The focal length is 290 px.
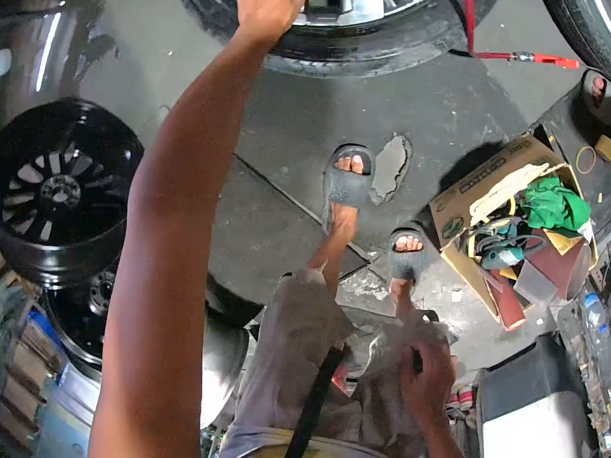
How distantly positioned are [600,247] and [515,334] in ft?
1.82

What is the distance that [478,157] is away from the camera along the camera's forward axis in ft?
2.02

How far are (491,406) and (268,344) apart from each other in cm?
130.5

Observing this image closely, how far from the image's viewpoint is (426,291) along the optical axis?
900 mm

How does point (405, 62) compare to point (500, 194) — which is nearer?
point (405, 62)

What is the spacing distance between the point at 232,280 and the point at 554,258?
3.393 feet

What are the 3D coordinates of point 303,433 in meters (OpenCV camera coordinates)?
(-0.008, 0.281, 0.322)

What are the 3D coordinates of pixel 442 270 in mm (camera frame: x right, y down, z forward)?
(431, 131, 825)

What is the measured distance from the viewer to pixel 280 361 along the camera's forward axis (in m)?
0.36

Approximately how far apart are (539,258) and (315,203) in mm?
594

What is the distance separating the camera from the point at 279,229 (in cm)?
87.1

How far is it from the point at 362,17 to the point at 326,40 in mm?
70

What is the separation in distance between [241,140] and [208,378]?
79.4 cm

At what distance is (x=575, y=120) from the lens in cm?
44.4

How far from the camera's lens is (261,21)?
272 mm

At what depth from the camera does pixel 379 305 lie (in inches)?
39.01

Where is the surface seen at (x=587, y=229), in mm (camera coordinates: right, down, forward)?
(618, -3, 397)

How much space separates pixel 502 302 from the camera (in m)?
0.60

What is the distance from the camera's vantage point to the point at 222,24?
1.273 feet
